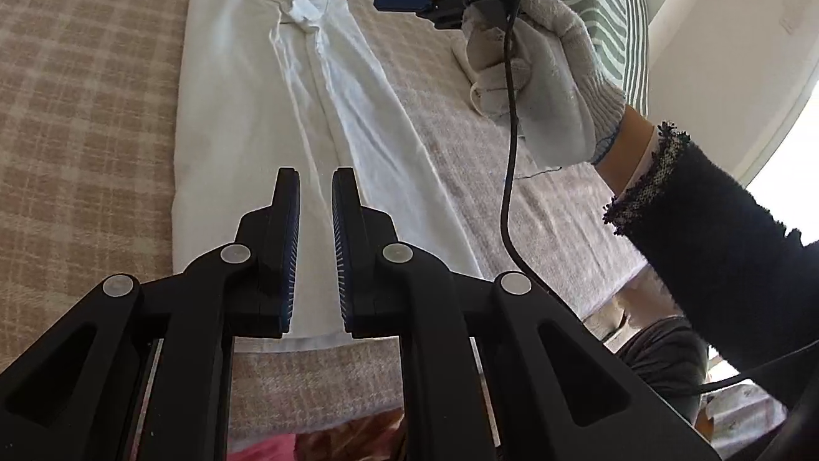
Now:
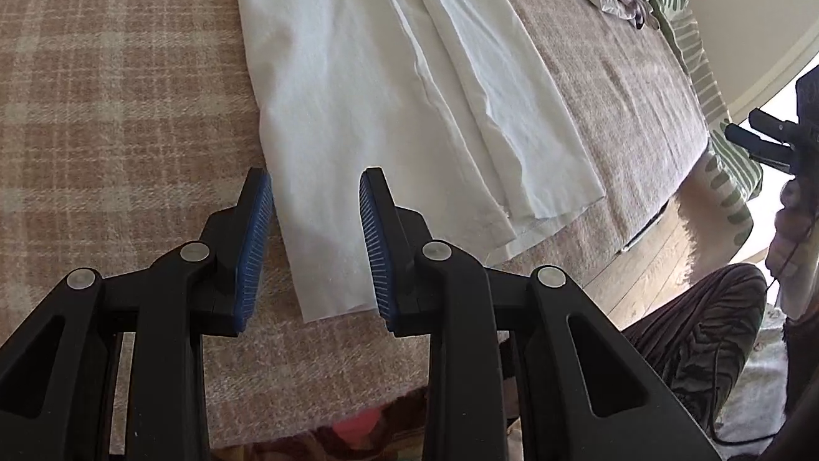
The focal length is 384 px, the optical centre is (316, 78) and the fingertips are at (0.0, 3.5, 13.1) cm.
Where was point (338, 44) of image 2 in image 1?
[247, 156]
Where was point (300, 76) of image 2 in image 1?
[210, 176]
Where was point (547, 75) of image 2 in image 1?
[444, 196]
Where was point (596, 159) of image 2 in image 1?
[493, 270]
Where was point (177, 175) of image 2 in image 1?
[108, 227]
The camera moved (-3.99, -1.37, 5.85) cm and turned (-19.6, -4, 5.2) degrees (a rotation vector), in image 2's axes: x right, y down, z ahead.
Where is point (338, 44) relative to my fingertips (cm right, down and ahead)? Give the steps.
Match in image 1: (247, 156)
Lens distortion: small
Corrected for the turn = (247, 156) rotated by (19.6, 4, -5.2) degrees = (277, 28)
Parallax in x = 277 - 338 = -61 px
Pixels from centre = 277 - 316 = -39 px
Depth = (focal length × move right - pixels from centre × move ahead) / parallax = (384 × (-3.99) - (-39) × 5.85) / (-61) = (-1532.16 - (-228.15)) / (-61) = -1304.01 / (-61) = 21.4 cm
Right of the camera = (x - centre x) × depth / focal length = (338 - 316) × 21.4 / 384 = 1.2 cm
Down from the camera = (y - centre y) × depth / focal length = (44 - 78) × 21.4 / 384 = -1.9 cm
Offset = (right, down, depth) - fingertips = (1.2, -1.9, 21.4) - (0.0, 3.5, 13.1) = (1.2, -5.4, 8.3) cm
Between the fingers? no
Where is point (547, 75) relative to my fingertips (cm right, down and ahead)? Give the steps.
Match in image 1: (444, 196)
Lens distortion: too large to triangulate
Depth ≈ 25.2 cm
Right of the camera ≈ 17.5 cm
Down from the camera ≈ -0.2 cm
Offset = (right, down, depth) - fingertips = (17.5, -0.2, 25.2) - (0.0, 3.5, 13.1) = (17.5, -3.7, 12.1) cm
Between the fingers? no
